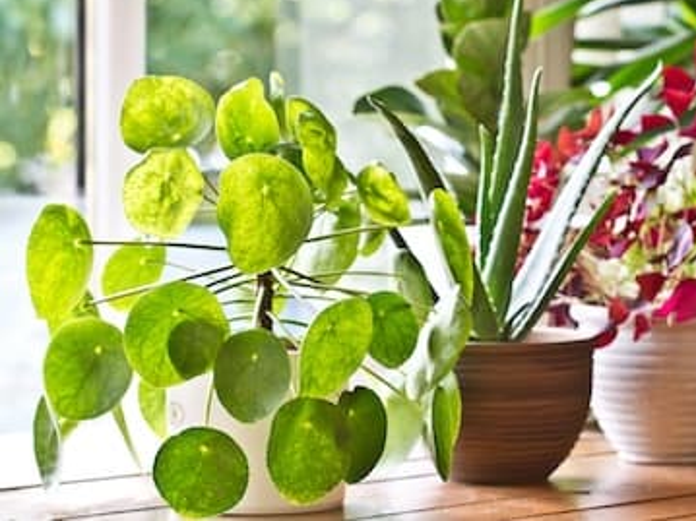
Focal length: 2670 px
How wide is the brown ceramic pot seen at 522,405 from the gripper's point of view?

About 0.14m

how far between the brown ceramic pot seen at 522,405 and the potted plant seen at 514,289

About 0.12m

